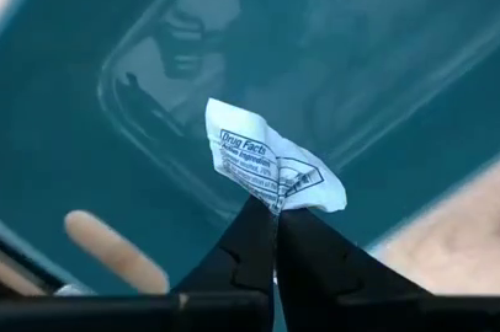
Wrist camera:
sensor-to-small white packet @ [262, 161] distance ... 0.10 meters
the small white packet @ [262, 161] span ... 0.04 meters
